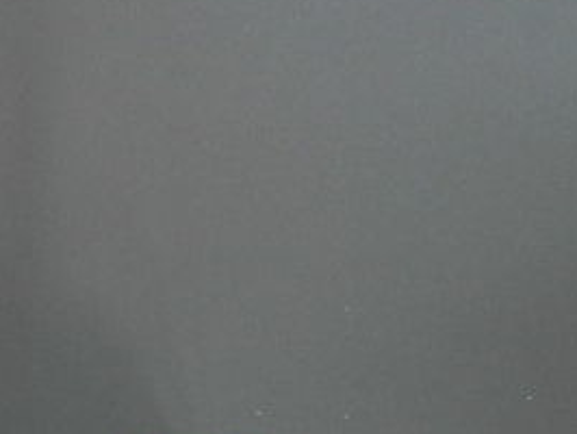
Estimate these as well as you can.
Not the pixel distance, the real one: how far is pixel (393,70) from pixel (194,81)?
Approximately 6.0 centimeters.

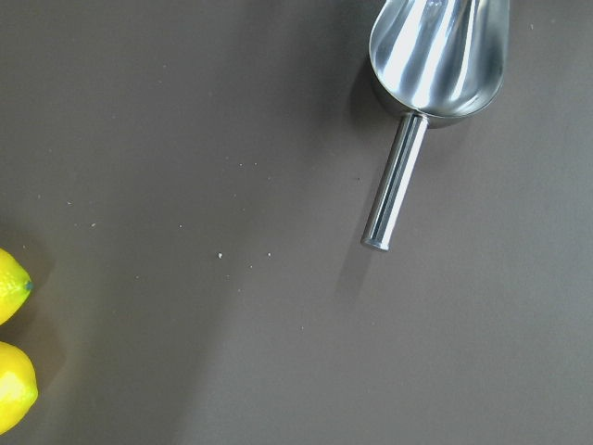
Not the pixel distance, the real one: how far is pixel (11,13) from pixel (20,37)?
Approximately 2.0 centimeters.

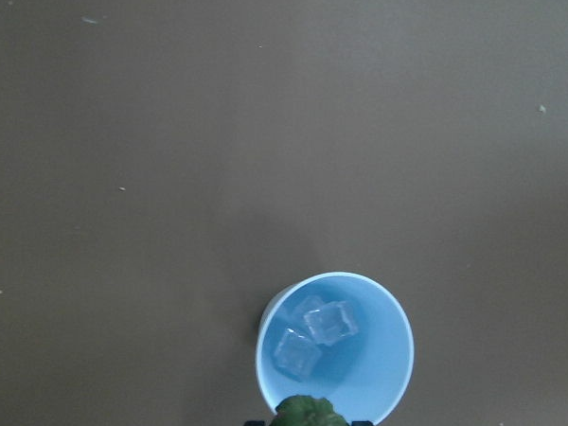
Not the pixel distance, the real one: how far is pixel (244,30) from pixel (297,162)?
Approximately 10.0 centimeters.

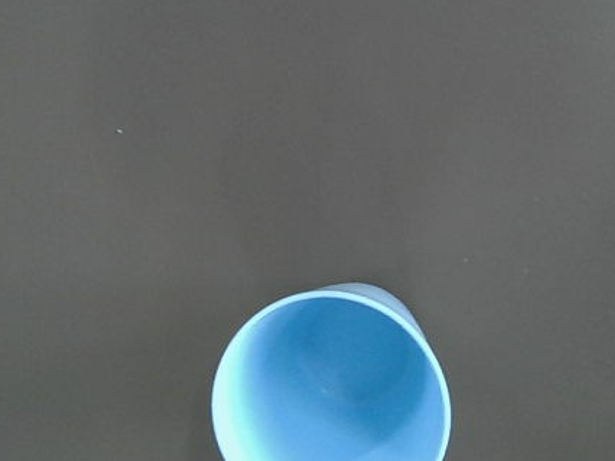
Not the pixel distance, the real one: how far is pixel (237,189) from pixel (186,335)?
Approximately 7.0 centimeters.

